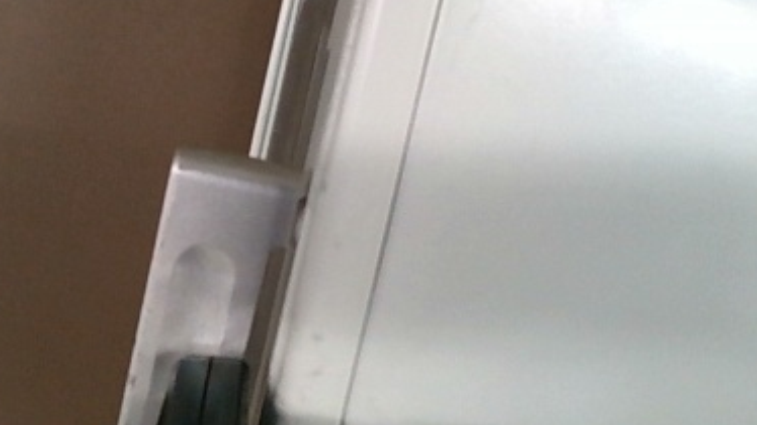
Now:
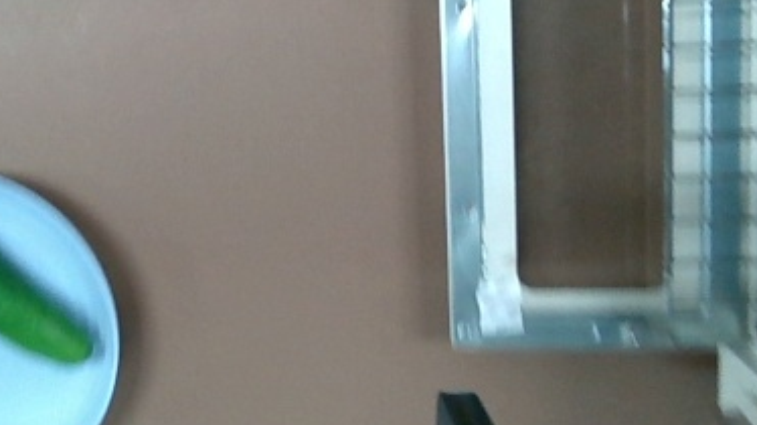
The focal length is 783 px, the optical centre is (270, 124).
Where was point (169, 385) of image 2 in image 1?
out of view
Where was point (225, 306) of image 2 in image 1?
out of view
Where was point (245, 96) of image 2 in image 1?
out of view
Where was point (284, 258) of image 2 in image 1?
out of view
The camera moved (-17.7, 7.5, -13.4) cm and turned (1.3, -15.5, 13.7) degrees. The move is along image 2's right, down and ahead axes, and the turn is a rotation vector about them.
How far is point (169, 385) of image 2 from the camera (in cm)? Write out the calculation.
In image 1: out of view, so can't triangulate
Estimated depth: about 54.3 cm
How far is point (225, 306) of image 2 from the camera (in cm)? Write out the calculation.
In image 1: out of view, so can't triangulate
Estimated depth: about 53.1 cm
